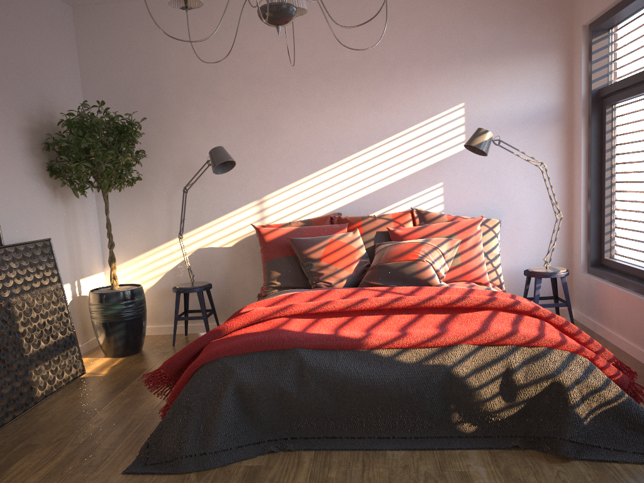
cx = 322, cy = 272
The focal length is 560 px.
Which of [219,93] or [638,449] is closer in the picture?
[638,449]

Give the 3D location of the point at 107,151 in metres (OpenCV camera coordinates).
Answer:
(-1.57, -0.88, 4.08)

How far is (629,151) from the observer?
4005 millimetres

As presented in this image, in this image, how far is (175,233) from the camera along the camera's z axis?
197 inches

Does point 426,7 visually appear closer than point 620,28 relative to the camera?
No

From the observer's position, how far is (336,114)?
15.5ft

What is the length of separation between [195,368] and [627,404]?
2.05 m

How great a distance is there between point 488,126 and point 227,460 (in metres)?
3.45

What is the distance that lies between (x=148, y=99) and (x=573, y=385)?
4.07m

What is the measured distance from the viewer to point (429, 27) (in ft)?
15.0

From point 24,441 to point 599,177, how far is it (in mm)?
4372

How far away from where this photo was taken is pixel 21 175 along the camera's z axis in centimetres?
397

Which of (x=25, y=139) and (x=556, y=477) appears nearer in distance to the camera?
(x=556, y=477)

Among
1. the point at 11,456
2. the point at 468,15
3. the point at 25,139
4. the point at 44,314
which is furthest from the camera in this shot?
the point at 468,15

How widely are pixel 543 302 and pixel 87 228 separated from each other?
401 cm

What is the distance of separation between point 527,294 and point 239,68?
315 cm

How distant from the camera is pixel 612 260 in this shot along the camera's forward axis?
428cm

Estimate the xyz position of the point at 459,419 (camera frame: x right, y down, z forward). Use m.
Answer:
(0.65, 0.70, 2.64)

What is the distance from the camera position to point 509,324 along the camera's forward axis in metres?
2.78

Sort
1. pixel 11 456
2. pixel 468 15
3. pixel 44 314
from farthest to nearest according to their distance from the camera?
1. pixel 468 15
2. pixel 44 314
3. pixel 11 456

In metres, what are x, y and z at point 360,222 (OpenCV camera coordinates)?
(0.31, -0.40, 4.55)

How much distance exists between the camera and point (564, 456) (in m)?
2.46

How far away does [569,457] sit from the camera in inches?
96.4
